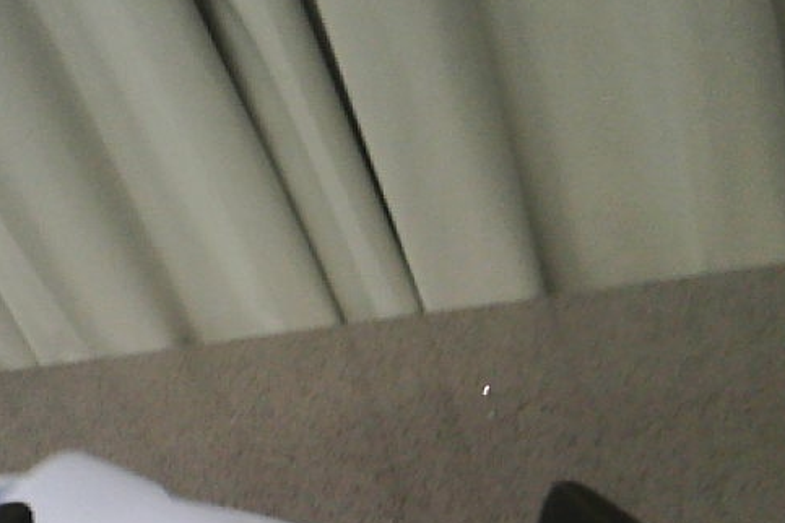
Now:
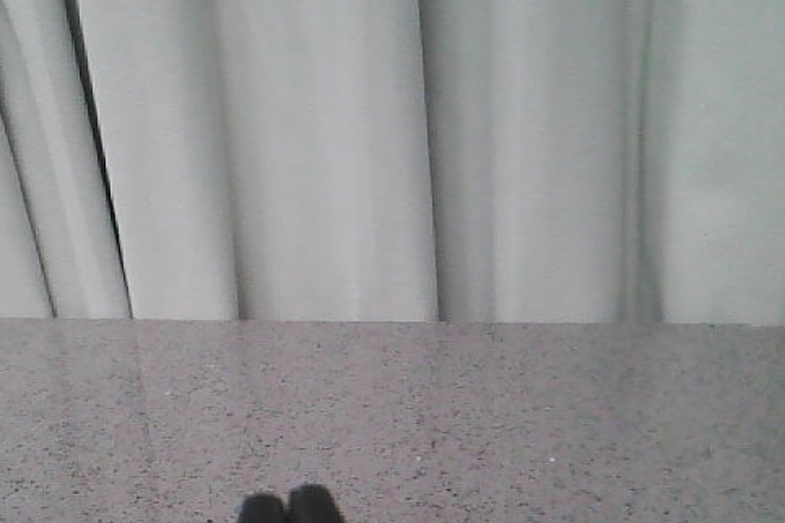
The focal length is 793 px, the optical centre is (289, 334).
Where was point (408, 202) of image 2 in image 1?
[759, 121]
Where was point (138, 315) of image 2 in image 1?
[431, 306]
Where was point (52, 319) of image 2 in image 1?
[342, 326]
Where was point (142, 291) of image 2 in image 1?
[430, 283]
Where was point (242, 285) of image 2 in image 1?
[544, 254]
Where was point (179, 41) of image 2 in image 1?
[427, 3]
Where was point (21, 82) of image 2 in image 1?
[264, 92]
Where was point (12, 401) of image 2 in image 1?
[329, 443]
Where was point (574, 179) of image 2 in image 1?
out of view
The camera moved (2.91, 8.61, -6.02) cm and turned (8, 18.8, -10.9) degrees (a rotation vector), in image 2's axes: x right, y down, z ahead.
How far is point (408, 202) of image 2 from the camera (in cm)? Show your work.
Same point in image 1: (759, 121)
Lens distortion: small
Corrected for the turn = (759, 121) rotated by (-8, -18.8, 10.9) degrees = (468, 311)
Parallax in y = 311 - 202 = 109 px
Pixels from centre = 311 - 334 = -23 px
Depth = (focal length × move down - pixels from centre × move ahead) / parallax = (793 × 8.61 - (-23) × (-6.02)) / 109 = (6827.73 - 138.46) / 109 = 6689.27 / 109 = 61.4 cm
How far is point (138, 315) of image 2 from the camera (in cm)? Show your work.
Same point in image 1: (431, 306)
Lens distortion: small
Corrected for the turn = (431, 306) rotated by (-8, -18.8, 10.9) degrees = (162, 420)
Parallax in y = 420 - 315 = 105 px
Pixels from centre = 420 - 334 = 86 px
Depth = (focal length × move down - pixels from centre × move ahead) / parallax = (793 × 8.61 - 86 × (-6.02)) / 105 = (6827.73 - (-517.72)) / 105 = 7345.45 / 105 = 70.0 cm
